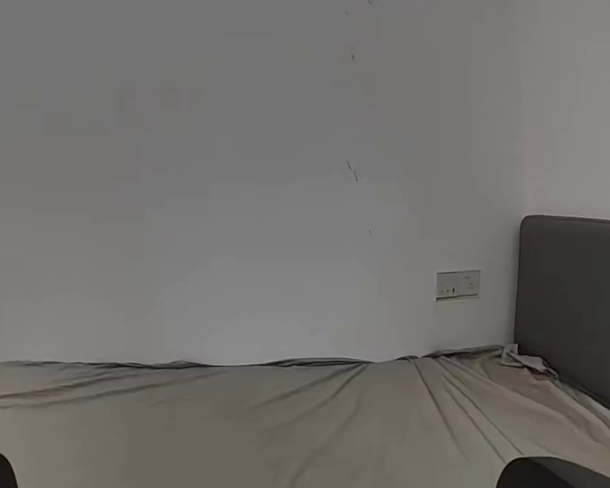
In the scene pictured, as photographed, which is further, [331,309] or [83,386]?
[331,309]

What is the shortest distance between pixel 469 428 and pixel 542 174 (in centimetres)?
94.0

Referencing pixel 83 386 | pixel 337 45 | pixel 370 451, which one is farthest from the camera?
pixel 337 45

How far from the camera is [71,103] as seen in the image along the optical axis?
123.3 centimetres

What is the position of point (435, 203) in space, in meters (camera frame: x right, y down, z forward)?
(0.454, -0.140, 1.431)

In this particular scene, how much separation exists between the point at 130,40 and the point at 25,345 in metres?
1.157

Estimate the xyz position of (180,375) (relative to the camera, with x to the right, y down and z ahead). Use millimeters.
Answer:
(-404, 432, 1296)

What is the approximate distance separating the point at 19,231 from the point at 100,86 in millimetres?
582

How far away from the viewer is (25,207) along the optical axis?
124.4cm

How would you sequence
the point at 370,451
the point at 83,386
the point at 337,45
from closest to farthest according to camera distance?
the point at 370,451 → the point at 83,386 → the point at 337,45

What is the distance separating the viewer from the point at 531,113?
1.403 m

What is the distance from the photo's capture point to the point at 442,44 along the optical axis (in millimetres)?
1377

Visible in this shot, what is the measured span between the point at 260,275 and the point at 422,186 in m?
0.628

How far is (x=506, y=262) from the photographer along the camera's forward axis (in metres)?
1.489

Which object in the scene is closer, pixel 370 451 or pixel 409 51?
pixel 370 451

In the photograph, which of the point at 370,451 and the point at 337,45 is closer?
the point at 370,451

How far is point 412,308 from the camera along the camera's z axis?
146.0cm

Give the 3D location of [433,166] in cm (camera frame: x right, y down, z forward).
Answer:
(44.8, -26.7, 141.7)

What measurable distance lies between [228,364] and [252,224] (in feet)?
1.599

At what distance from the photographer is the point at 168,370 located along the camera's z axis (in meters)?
1.334

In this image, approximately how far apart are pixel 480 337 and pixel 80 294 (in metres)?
1.465

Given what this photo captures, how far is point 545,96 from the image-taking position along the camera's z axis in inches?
51.48

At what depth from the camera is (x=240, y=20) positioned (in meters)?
1.282
